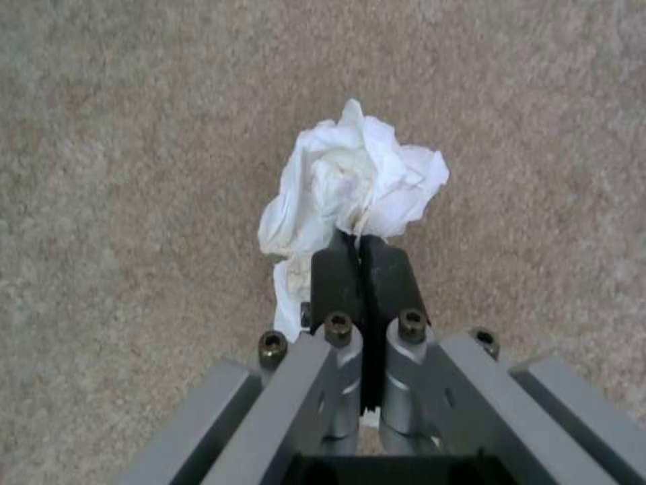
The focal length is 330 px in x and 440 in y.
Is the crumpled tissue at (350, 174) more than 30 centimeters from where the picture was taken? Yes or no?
No

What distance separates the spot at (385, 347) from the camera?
9.2 centimeters

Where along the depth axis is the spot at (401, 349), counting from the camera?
8.7 centimeters

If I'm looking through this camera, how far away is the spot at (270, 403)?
6.6 centimeters

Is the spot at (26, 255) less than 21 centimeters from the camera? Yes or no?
Yes

